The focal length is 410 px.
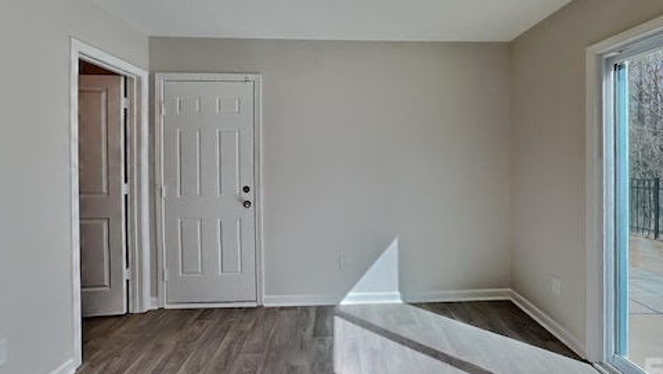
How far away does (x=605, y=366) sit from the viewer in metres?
2.48

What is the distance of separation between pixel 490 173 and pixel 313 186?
1676mm

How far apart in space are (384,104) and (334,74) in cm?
53

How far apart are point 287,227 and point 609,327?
2544mm

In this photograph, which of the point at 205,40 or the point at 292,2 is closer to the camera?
the point at 292,2

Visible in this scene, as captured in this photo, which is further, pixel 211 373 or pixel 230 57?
pixel 230 57

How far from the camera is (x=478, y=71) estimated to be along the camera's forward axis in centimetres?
377

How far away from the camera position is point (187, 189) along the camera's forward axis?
3719 mm

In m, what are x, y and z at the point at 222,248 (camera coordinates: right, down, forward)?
(-0.99, 0.56, 3.73)

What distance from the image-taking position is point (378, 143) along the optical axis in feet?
12.4

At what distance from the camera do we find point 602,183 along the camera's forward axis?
2.48 metres

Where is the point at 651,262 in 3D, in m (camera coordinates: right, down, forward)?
(1.81, 0.43, 2.24)

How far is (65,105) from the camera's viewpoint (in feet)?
8.37

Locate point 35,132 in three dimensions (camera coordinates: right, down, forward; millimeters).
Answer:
(-1633, -301, 2310)

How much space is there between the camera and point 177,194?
3719 millimetres

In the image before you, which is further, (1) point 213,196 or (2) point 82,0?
(1) point 213,196

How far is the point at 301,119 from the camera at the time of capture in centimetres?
374

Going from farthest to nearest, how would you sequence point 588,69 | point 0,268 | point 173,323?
point 173,323
point 588,69
point 0,268

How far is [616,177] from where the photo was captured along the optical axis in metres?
2.46

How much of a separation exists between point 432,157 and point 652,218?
1.84 m

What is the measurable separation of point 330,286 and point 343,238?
1.50 ft

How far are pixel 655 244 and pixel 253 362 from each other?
2.51 metres

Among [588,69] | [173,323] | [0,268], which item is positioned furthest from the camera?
[173,323]
